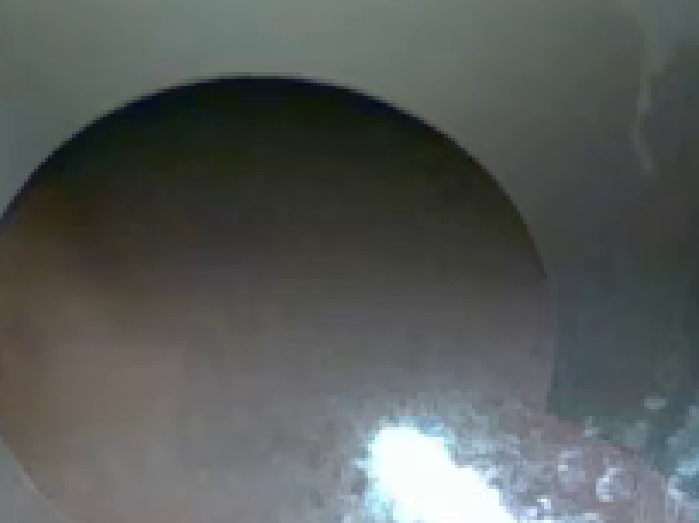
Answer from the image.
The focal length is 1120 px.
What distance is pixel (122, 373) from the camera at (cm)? Roughly 9.1 cm.
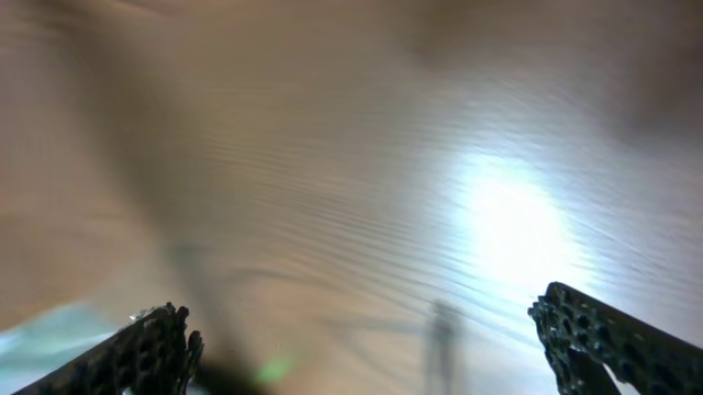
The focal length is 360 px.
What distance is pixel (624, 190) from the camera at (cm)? Roughly 12.5 cm.
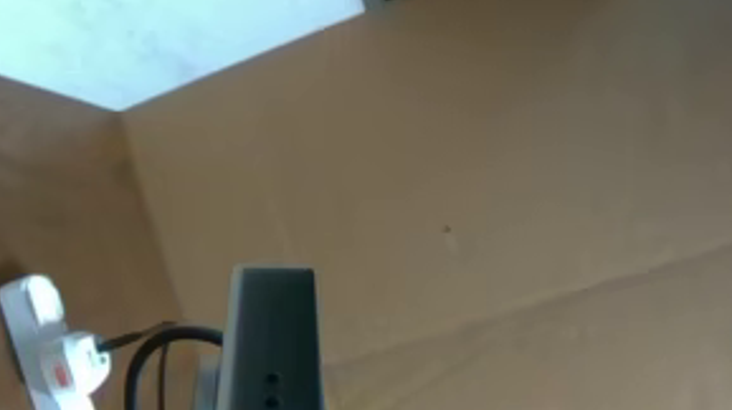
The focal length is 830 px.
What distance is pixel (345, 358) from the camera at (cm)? Roughly 104.6 cm.
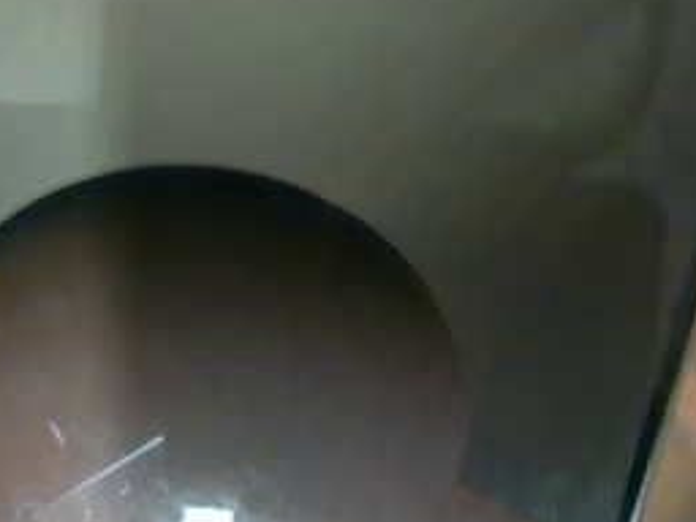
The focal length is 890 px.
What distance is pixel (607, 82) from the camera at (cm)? Roughly 7.4 cm.
